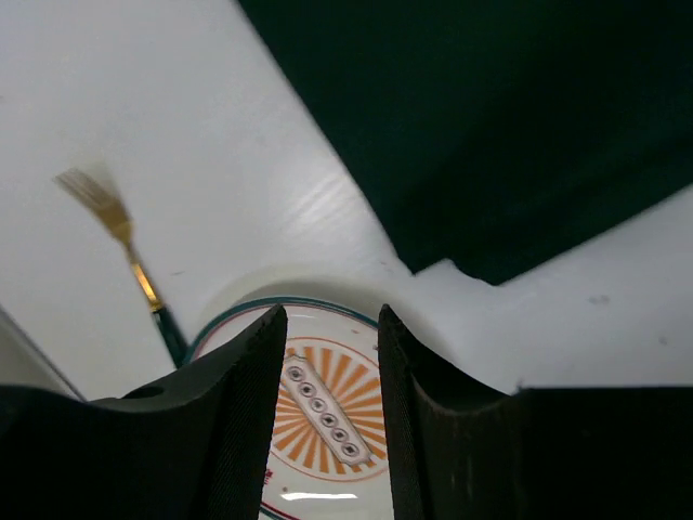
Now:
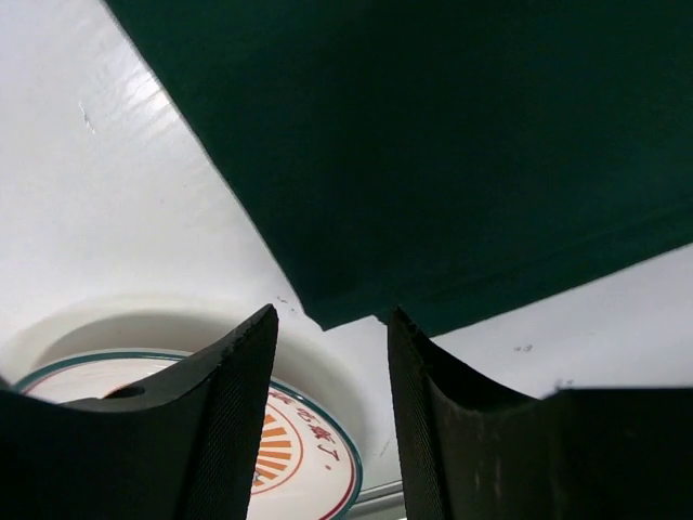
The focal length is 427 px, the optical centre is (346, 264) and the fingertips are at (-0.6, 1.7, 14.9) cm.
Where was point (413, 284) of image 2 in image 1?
[484, 226]
